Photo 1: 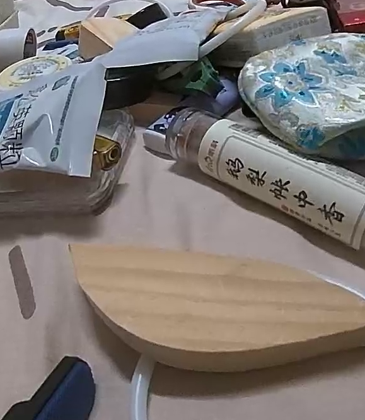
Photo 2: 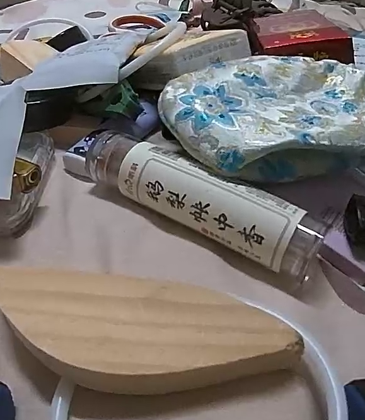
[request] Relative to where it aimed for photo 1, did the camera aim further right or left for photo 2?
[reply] right
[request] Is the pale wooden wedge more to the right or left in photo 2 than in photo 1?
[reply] left
